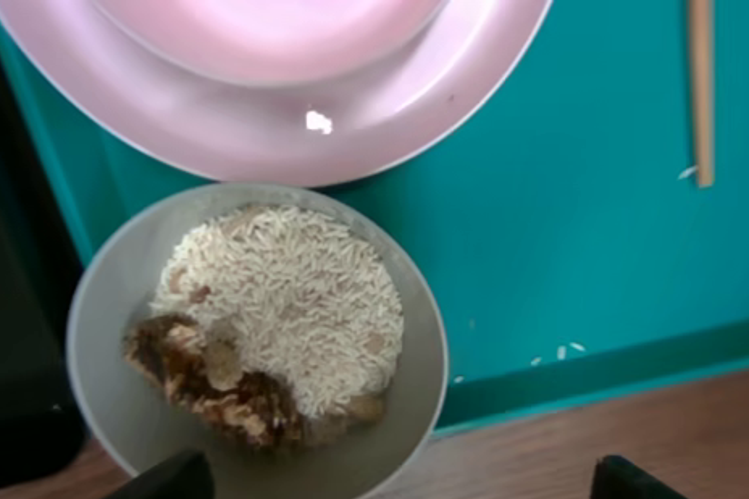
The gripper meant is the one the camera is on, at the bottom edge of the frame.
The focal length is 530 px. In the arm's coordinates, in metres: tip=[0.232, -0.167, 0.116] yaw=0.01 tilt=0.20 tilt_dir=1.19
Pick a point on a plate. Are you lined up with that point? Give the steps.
Plate: at (328, 131)
Where the gripper would land: (379, 305)
Offset right in the image ~ -0.017 m
Offset up in the image ~ 0.062 m
Image right, in the arm's axes = (cos(yaw), sin(yaw)) = (cos(0.01), sin(0.01)) = (1.000, 0.010)
Image up, in the arm's axes = (-sin(yaw), cos(yaw)) = (-0.010, 1.000)
Move = offset right * image right + offset up * image up = -0.017 * (1.000, 0.010) + 0.062 * (-0.010, 1.000) = (-0.018, 0.062) m
Goal = tip + move = (0.232, -0.167) + (-0.018, 0.062) = (0.214, -0.105) m
Distance to move = sqrt((-0.018)**2 + 0.062**2) = 0.065 m
Lined up (within 0.02 m)? 0.065 >= 0.02, so no
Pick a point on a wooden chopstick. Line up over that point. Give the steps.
Wooden chopstick: at (704, 168)
Where the gripper would land: (379, 305)
Offset right in the image ~ 0.128 m
Offset up in the image ~ 0.052 m
Image right, in the arm's axes = (cos(yaw), sin(yaw)) = (cos(0.01), sin(0.01)) = (1.000, 0.010)
Image up, in the arm's axes = (-sin(yaw), cos(yaw)) = (-0.010, 1.000)
Move = offset right * image right + offset up * image up = 0.128 * (1.000, 0.010) + 0.052 * (-0.010, 1.000) = (0.127, 0.053) m
Goal = tip + move = (0.232, -0.167) + (0.127, 0.053) = (0.359, -0.114) m
Distance to move = sqrt(0.127**2 + 0.053**2) = 0.138 m
Lined up before the move (within 0.02 m)? 0.138 >= 0.02, so no
